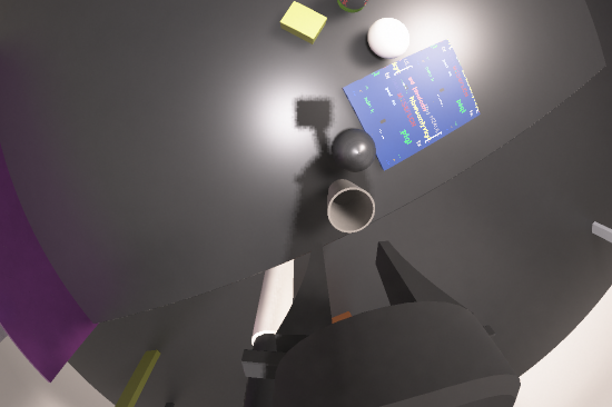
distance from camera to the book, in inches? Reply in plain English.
That's 15.9in.
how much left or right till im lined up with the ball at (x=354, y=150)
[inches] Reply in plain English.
Approximately 1.7in right.
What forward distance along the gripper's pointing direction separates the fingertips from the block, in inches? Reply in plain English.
10.5in in the pointing direction.
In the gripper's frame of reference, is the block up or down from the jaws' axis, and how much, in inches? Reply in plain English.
Offset is 8.5in up.
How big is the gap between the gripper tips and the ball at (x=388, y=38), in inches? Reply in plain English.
It's 12.5in.
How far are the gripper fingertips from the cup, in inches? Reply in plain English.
11.6in away.
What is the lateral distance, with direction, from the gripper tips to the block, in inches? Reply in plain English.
From here, 1.2in left.
